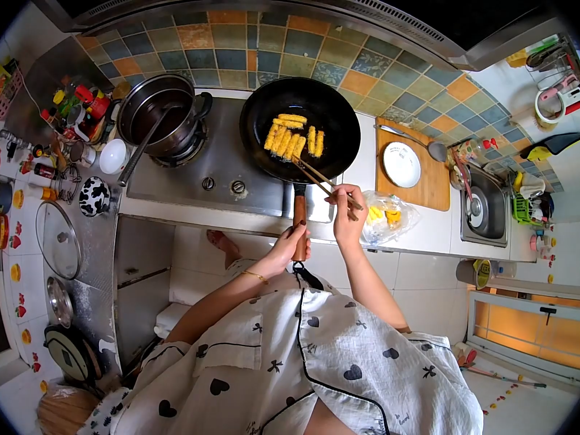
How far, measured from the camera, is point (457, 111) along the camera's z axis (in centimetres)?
55.6

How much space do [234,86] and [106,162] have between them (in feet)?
1.70

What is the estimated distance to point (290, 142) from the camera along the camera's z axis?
61.9 cm

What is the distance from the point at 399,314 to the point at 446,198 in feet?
2.19

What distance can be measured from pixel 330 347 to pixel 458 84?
74.0 cm

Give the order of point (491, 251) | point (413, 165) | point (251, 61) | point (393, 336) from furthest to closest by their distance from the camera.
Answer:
1. point (491, 251)
2. point (413, 165)
3. point (251, 61)
4. point (393, 336)

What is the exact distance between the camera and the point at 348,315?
1.058 ft

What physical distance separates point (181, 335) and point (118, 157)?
25.21 inches

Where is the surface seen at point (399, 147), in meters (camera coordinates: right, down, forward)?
(0.402, -0.260, 0.724)

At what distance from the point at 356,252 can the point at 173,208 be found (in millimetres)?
542

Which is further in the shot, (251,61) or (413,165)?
(413,165)

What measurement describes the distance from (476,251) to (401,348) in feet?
3.19

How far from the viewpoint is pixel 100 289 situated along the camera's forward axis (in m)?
0.52

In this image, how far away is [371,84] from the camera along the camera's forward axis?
0.58m

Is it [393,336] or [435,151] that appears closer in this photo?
[393,336]

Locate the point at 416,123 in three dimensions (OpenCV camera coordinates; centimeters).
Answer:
(49.8, -37.0, 71.9)

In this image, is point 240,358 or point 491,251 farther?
point 491,251

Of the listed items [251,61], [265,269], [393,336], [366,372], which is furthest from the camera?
[251,61]

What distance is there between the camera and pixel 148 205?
1.985 feet

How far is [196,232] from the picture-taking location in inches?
63.97

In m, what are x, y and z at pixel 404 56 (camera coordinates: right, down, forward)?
(0.301, -0.426, 0.414)

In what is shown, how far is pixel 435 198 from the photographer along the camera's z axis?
0.76m

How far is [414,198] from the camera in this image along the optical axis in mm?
730
